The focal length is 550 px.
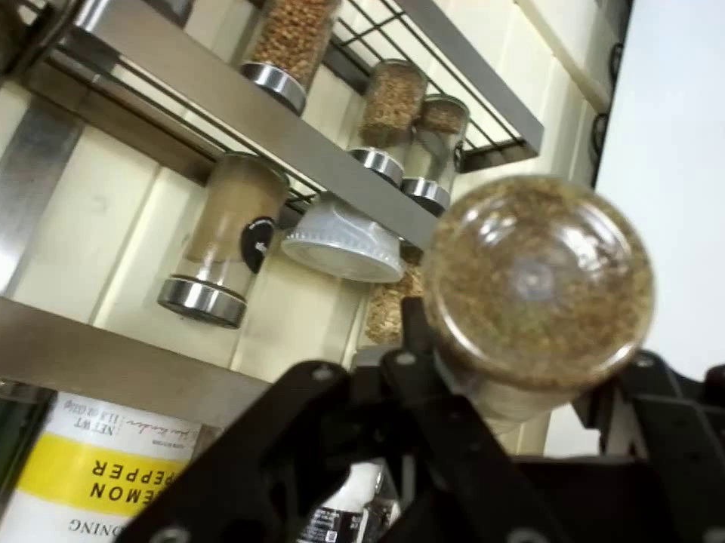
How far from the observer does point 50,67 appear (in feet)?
0.888

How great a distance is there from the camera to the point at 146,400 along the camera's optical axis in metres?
0.218

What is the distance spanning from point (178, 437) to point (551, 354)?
183mm

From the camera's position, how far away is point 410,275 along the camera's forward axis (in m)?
0.355

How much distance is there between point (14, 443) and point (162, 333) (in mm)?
99

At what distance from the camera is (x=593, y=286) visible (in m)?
0.108

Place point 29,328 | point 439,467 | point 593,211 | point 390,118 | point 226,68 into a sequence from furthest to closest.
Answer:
point 390,118, point 226,68, point 29,328, point 593,211, point 439,467

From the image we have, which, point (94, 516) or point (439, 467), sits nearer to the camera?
point (439, 467)

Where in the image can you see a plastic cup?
(344, 244)

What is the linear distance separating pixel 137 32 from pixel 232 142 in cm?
9.2

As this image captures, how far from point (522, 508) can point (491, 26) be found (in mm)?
541

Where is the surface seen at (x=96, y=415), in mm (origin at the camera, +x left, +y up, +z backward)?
(103, -56, -219)

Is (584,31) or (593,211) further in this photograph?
(584,31)

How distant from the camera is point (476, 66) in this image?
0.369m

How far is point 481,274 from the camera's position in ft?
0.362

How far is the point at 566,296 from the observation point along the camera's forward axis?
0.108 m

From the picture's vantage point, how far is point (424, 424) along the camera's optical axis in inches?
3.72

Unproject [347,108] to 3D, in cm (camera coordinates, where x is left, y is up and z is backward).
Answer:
(1.1, 11.9, -40.6)
